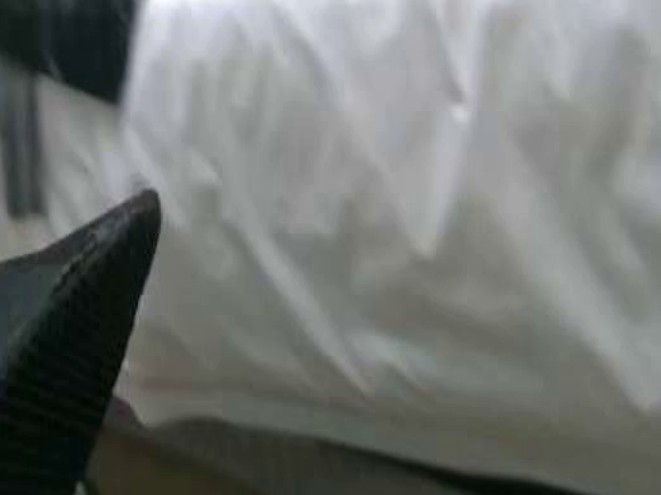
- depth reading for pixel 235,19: 432 millimeters
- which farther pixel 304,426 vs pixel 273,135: pixel 304,426
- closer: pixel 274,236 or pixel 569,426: pixel 569,426
